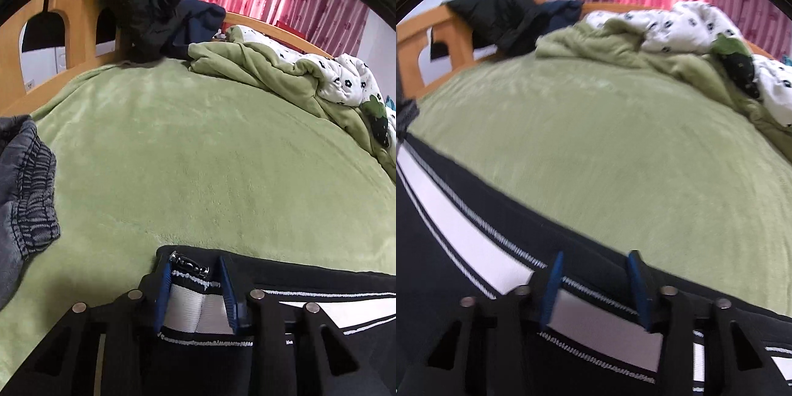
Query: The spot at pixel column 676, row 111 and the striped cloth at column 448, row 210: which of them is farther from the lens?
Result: It's the spot at pixel column 676, row 111.
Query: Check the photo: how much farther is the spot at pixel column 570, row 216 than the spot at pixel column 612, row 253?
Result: by 3.3 cm
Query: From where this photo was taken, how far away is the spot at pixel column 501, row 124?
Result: I'd estimate 23.9 cm.
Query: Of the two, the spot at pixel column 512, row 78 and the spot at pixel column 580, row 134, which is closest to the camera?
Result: It's the spot at pixel column 580, row 134.
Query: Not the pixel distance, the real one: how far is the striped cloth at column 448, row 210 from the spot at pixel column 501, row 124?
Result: Approximately 15.7 cm.
